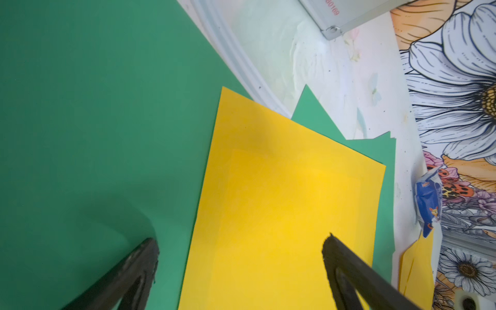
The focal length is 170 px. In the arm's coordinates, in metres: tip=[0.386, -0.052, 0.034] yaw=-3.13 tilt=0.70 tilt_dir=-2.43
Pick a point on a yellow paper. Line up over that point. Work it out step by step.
Yellow paper: at (292, 187)
Spot straight below the gripper: (221, 228)
Error right in the image: about 0.071 m
Error up in the image: about 0.016 m
Image right, in the arm's axes = (cos(yaw), sin(yaw)) = (cos(-3.13), sin(-3.13)) = (-1.000, -0.012)
Image up, in the arm's axes = (-sin(yaw), cos(yaw)) = (0.012, -1.000)
Move = error right * image right + error up * image up = 0.071 * (-1.000, -0.012) + 0.016 * (0.012, -1.000) = (-0.071, -0.017) m
Target = tip + move = (0.386, -0.052) + (-0.071, -0.017) = (0.315, -0.069) m
Length of the move = sqrt((-0.071)^2 + (-0.017)^2) = 0.073 m
Already lined up (within 0.02 m)? 0.073 >= 0.02, so no
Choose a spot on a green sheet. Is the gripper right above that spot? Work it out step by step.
Green sheet: at (310, 115)
Spot straight below the gripper: (221, 228)
Error right in the image: about 0.099 m
Error up in the image: about 0.079 m
Image right, in the arm's axes = (cos(yaw), sin(yaw)) = (cos(-3.13), sin(-3.13)) = (-1.000, -0.012)
Image up, in the arm's axes = (-sin(yaw), cos(yaw)) = (0.012, -1.000)
Move = error right * image right + error up * image up = 0.099 * (-1.000, -0.012) + 0.079 * (0.012, -1.000) = (-0.098, -0.080) m
Target = tip + move = (0.386, -0.052) + (-0.098, -0.080) = (0.288, -0.132) m
Length of the move = sqrt((-0.098)^2 + (-0.080)^2) = 0.127 m
Lined up (within 0.02 m)? 0.127 >= 0.02, so no
